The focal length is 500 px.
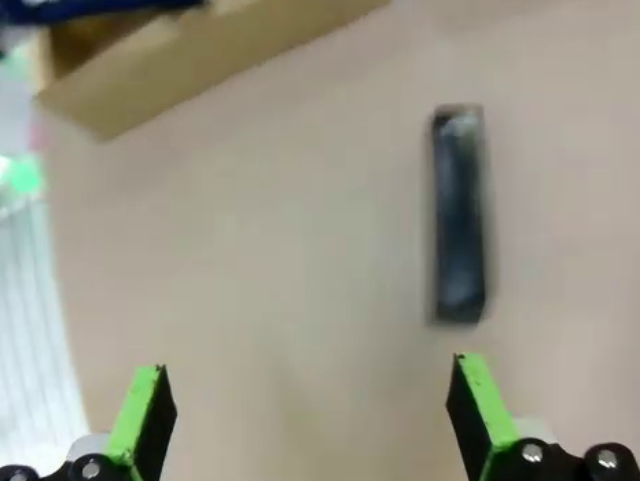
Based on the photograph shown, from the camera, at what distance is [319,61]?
1.096 ft

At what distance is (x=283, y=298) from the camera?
310mm

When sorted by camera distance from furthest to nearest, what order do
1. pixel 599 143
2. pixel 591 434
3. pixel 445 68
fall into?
pixel 445 68
pixel 599 143
pixel 591 434

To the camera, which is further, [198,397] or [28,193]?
[28,193]

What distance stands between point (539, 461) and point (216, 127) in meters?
0.305

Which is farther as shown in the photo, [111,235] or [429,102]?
[111,235]

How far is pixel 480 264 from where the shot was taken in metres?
0.242

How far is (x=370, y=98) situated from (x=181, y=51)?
4.94 inches

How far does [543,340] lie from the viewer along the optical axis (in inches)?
10.81

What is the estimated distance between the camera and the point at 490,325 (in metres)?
0.283

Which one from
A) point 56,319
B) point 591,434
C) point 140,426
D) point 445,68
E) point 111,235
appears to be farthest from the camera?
point 56,319

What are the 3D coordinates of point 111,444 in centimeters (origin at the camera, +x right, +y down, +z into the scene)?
(-4.6, 4.6, 9.9)

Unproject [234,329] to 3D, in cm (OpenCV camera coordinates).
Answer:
(-5.4, 5.6, 31.3)

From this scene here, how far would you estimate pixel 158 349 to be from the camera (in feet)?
1.053

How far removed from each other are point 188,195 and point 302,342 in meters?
0.128

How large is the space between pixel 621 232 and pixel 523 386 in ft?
0.367

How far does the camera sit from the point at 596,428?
0.845 feet

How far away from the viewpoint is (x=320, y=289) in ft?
1.008

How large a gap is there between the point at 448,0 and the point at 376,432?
291 mm

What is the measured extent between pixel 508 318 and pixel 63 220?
32.6 cm

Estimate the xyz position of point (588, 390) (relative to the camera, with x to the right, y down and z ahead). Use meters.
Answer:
(0.162, 0.088, 0.263)

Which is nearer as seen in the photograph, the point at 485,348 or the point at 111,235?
the point at 485,348

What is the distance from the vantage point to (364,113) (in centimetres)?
32.1
